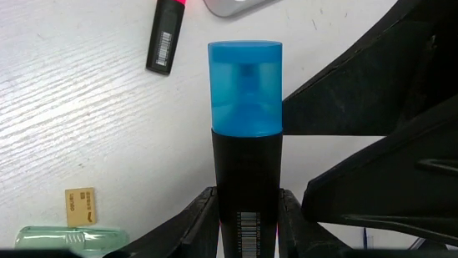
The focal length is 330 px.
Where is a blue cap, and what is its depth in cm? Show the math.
Location: (245, 68)
Edge pixels: (211, 89), (281, 89)
Span in pixels = 281 − 211 = 70 px
Real span ≈ 2.5 cm
Distance from the camera = focal length × real span ÷ span in pixels = 330 × 2.5 ÷ 70 = 11.8 cm
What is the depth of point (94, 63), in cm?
30.1
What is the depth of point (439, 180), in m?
0.096
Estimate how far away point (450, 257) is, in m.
0.034
